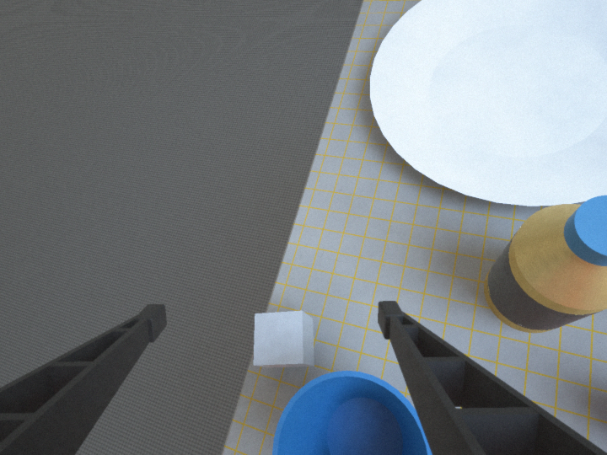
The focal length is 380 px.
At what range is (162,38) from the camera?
6.417 feet

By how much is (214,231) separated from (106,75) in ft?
3.787

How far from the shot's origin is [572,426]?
251 millimetres

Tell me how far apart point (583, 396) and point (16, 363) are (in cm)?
177.0

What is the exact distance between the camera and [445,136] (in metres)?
0.347

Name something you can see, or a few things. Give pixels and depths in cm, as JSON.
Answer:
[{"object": "cup", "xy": [349, 419], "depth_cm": 28.0}, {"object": "bottle", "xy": [552, 269], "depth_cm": 19.3}, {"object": "cube", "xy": [283, 339], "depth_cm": 28.0}, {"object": "plate", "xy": [499, 97], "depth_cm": 35.1}]

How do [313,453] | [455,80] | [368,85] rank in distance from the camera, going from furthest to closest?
[368,85]
[455,80]
[313,453]

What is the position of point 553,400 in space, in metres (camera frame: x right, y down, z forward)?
(0.169, 0.117, 0.259)

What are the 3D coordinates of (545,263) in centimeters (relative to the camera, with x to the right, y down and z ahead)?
(12.4, 1.8, 19.5)

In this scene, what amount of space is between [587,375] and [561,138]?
188mm

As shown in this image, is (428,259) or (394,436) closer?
(394,436)

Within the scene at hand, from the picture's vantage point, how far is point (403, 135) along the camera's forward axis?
343mm

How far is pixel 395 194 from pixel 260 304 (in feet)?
3.334

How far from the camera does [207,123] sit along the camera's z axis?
65.30 inches

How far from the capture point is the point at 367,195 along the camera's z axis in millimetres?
349

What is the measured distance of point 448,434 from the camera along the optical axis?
9.1 cm

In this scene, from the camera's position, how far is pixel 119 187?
64.58 inches

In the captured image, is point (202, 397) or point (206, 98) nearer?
point (202, 397)
